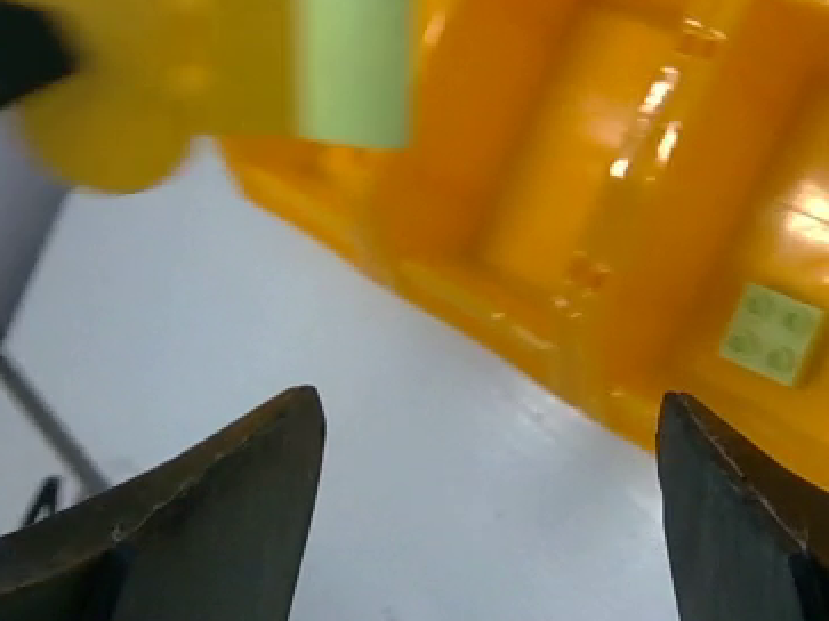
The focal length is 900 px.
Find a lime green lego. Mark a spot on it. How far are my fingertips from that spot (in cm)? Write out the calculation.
Where the fingertips would meet: pixel (485, 410), depth ≈ 14.9 cm
Lime green lego: pixel (770, 339), depth ≈ 34.2 cm
Ahead = object depth − fingertip depth = 34.2 − 14.9 = 19.3 cm
Right of the fingertips ≈ 10.2 cm
Down from the fingertips ≈ -0.3 cm
Straight-line distance = √(ahead² + right² + down²) = √(19.3² + 10.2² + (-0.3)²) = 21.8 cm
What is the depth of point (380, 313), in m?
0.472
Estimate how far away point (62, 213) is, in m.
0.640
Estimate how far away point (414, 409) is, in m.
0.454
